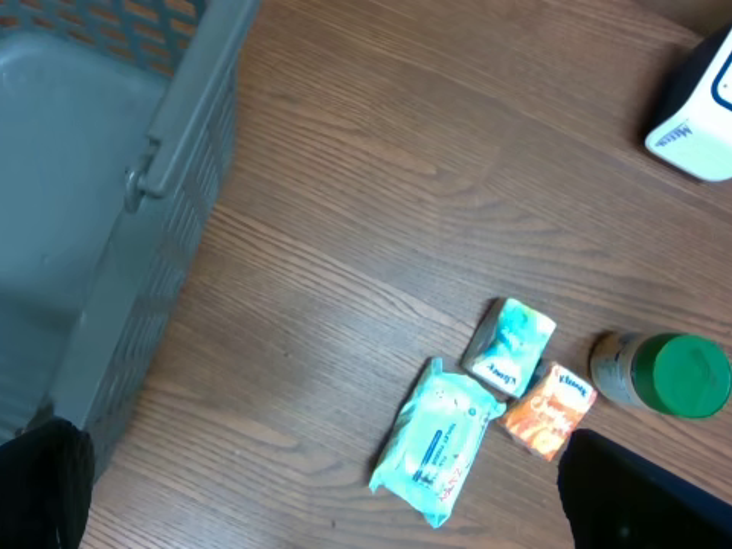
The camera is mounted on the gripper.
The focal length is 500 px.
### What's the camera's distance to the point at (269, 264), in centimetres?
44.2 cm

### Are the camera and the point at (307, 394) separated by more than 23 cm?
yep

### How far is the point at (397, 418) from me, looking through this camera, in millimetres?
448 mm

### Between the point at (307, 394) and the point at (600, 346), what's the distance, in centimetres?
27.3 cm

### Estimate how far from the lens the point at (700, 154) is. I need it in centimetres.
48.2 cm

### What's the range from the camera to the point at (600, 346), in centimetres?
47.5 cm

